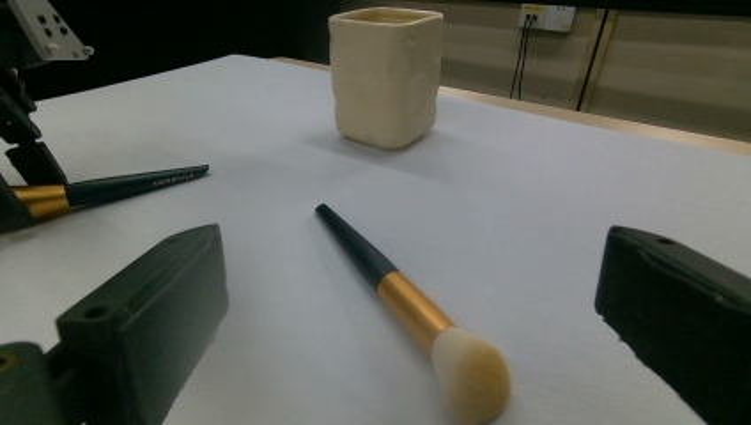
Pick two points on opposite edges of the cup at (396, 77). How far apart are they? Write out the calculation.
Physical size ≈ 9.5 cm
Edge pixels: (332, 77), (438, 77)
Size in pixels = 438 − 332 = 106 px
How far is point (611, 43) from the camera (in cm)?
123.5
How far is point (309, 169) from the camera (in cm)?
32.9
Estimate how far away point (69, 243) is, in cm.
25.0
